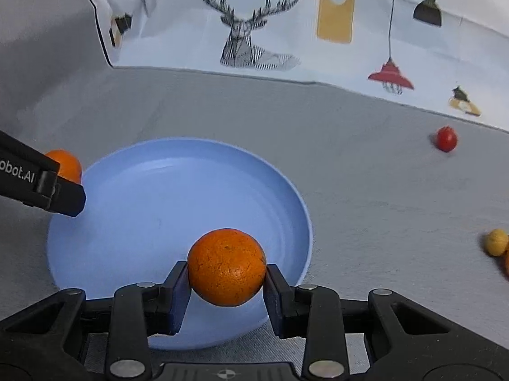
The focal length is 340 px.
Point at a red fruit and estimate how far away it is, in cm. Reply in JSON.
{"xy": [445, 136], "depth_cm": 34.9}
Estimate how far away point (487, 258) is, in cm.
24.5
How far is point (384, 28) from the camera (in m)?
0.475
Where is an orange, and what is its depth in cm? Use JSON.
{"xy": [226, 263], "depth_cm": 12.7}
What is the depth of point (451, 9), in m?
0.425
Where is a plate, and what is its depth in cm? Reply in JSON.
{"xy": [154, 195], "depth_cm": 28.3}
